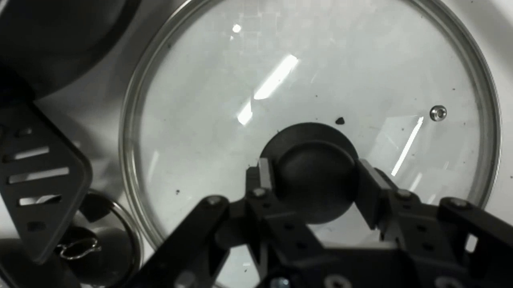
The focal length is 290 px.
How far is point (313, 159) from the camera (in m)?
0.14
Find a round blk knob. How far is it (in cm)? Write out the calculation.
Location: (317, 176)
Endpoints: (297, 124), (333, 220)
Span in pixels = sqrt((333 - 297)**2 + (220 - 124)**2) = 103 px
True span ~ 5.3 cm
Depth = focal length * true span / span in pixels = 290 * 5.3 / 103 = 14.9 cm
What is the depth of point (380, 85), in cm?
18.5
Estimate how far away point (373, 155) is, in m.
0.20
